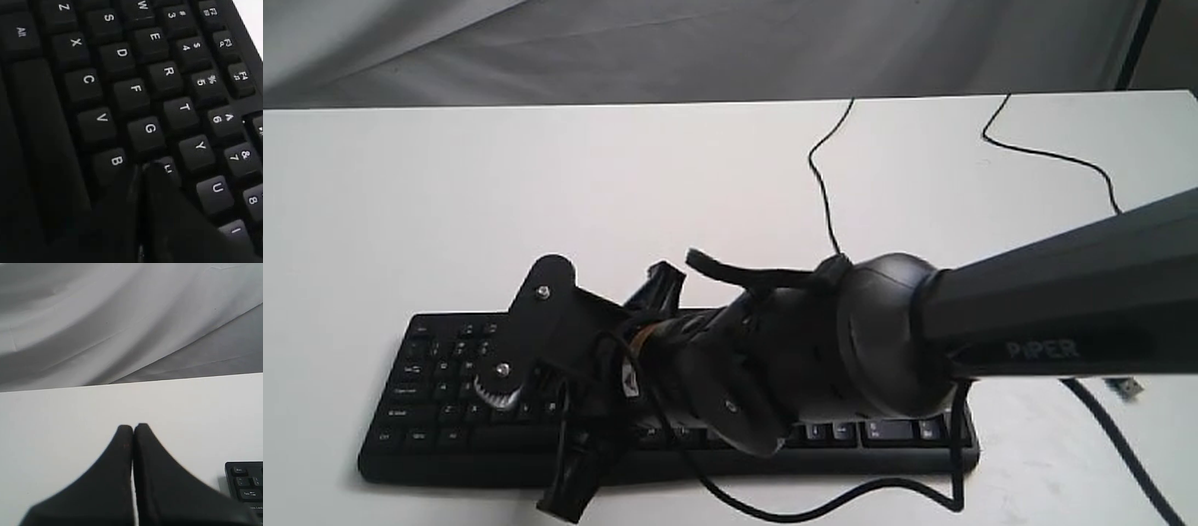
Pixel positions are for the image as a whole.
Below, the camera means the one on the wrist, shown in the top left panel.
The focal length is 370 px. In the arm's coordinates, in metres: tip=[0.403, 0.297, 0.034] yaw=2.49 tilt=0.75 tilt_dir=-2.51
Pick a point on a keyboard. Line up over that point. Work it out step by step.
Keyboard: pixel (122, 54)
Where the gripper would land: (122, 214)
Offset right in the image ≈ -0.002 m
Offset up in the image ≈ 0.072 m
Image right, in the arm's axes = (cos(yaw), sin(yaw)) = (cos(2.49), sin(2.49)) = (-0.795, 0.606)
Image up, in the arm's axes = (-sin(yaw), cos(yaw)) = (-0.606, -0.795)
Move = offset right × image right + offset up × image up = -0.002 × (-0.795, 0.606) + 0.072 × (-0.606, -0.795) = (-0.042, -0.058) m
Target = tip + move = (0.403, 0.297) + (-0.042, -0.058) = (0.361, 0.239) m
Distance to move = √((-0.042)² + (-0.058)²) = 0.072 m
Lined up to begin with (within 0.02 m)? 0.072 ≥ 0.02, so no
